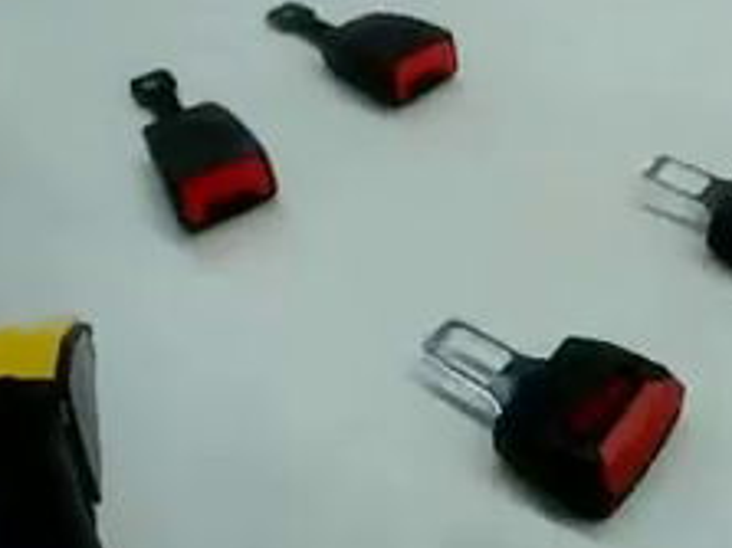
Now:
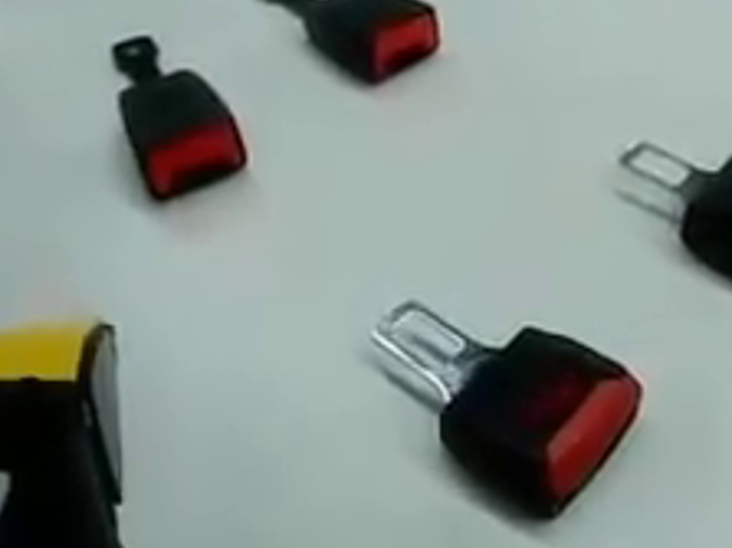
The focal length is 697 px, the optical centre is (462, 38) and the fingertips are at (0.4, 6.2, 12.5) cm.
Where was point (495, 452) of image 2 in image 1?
[549, 457]
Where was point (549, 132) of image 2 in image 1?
[569, 149]
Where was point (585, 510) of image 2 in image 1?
[638, 507]
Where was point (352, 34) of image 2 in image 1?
[371, 61]
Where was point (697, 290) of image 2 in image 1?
[725, 293]
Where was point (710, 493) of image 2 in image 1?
out of view
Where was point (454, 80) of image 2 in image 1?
[473, 101]
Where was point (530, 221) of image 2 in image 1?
[560, 236]
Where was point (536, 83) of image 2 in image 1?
[553, 102]
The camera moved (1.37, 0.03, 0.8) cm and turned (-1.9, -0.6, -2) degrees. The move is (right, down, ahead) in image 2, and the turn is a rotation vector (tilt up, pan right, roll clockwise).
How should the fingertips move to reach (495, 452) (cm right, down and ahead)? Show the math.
Match in image 1: (549, 457)
Lens distortion: too large to triangulate
Estimated depth ~ 17.3 cm
Right of the camera ~ 0.9 cm
Down from the camera ~ 11.8 cm
Offset = (right, down, depth) - fingertips = (0.9, 11.8, 17.3) - (0.4, 6.2, 12.5) = (0.5, 5.6, 4.8) cm
Would closing now pinch that exact spot? no
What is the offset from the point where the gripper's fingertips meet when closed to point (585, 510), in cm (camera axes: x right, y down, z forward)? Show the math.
Match in image 1: (638, 507)
Lens distortion: too large to triangulate
Estimated depth ~ 17.3 cm
Right of the camera ~ 3.7 cm
Down from the camera ~ 14.3 cm
Offset = (right, down, depth) - fingertips = (3.7, 14.3, 17.3) - (0.4, 6.2, 12.5) = (3.3, 8.1, 4.8) cm
Would closing now pinch that exact spot? no
